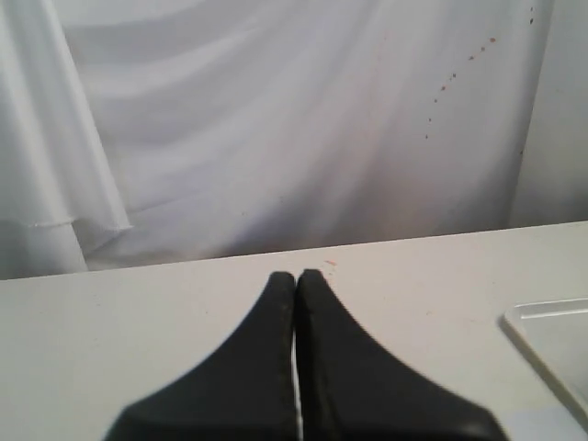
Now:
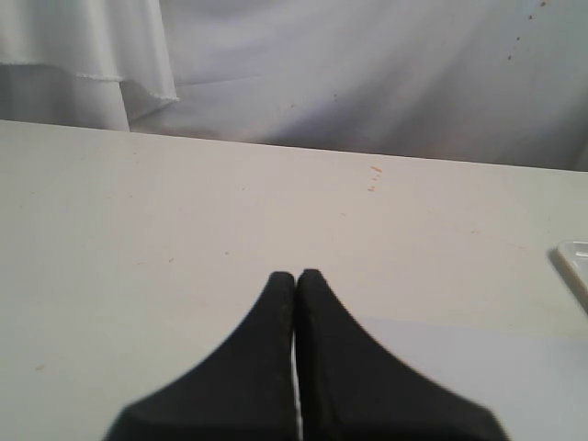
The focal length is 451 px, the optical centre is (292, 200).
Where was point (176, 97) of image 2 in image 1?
[130, 225]
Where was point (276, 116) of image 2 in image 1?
[228, 225]
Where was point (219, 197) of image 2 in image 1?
[183, 326]
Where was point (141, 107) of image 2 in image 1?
[96, 242]
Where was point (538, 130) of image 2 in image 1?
[467, 196]
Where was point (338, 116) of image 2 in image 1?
[287, 215]
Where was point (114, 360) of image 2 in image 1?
out of view
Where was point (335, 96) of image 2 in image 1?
[280, 197]
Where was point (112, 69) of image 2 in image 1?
[62, 212]
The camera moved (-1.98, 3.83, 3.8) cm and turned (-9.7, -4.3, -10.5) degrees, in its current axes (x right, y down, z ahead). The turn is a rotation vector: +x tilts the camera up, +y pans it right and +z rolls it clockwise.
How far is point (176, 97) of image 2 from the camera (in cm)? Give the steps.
In image 1: (130, 225)
Lens distortion: small
Without the rotation = (130, 225) rotated by (9.7, 4.3, 10.5) degrees = (171, 123)
Disparity in y = 123 - 97 = 26 px
Pixels from centre = 123 - 200 = -77 px
Depth = (focal length * move down - pixels from centre * move ahead) / disparity = (451 * 3.83 - (-77) * 3.8) / 26 = (1727.33 - (-292.6)) / 26 = 2019.93 / 26 = 77.7 cm
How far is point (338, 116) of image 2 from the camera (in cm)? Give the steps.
In image 1: (287, 215)
Lens distortion: small
Without the rotation = (287, 215) rotated by (9.7, 4.3, 10.5) degrees = (325, 141)
Disparity in y = 141 - 116 = 25 px
Pixels from centre = 141 - 200 = -59 px
Depth = (focal length * move down - pixels from centre * move ahead) / disparity = (451 * 3.83 - (-59) * 3.8) / 25 = (1727.33 - (-224.2)) / 25 = 1951.53 / 25 = 78.1 cm
